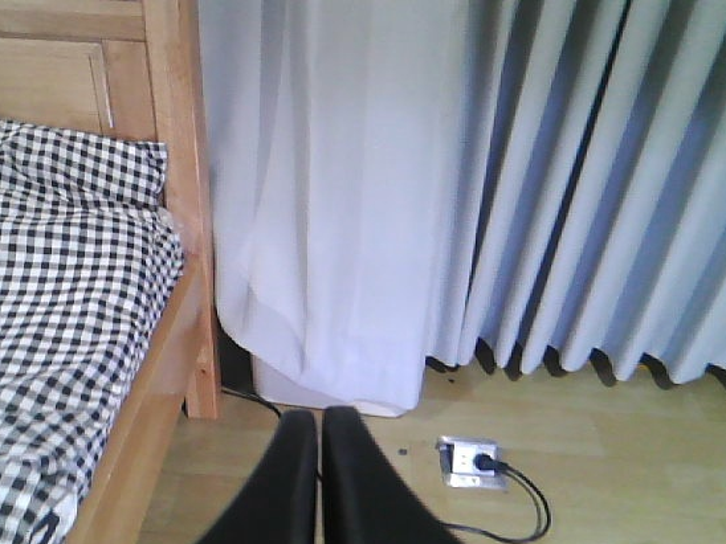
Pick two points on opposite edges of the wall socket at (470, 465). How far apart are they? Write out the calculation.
Real size ~ 9.1 cm
Edges: (469, 486), (472, 438)
Apparent size = sqrt((472 - 469)**2 + (486 - 438)**2) = 48 px
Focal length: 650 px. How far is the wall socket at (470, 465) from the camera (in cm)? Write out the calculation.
Depth = focal length * real size / apparent size = 650 * 9.1 / 48 = 123.2 cm
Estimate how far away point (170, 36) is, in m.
0.93
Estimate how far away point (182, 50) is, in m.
0.94
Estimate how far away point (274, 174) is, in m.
1.13
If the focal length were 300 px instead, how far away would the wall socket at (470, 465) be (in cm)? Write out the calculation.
Depth = focal length * real size / apparent size = 300 * 9.1 / 48 = 56.9 cm
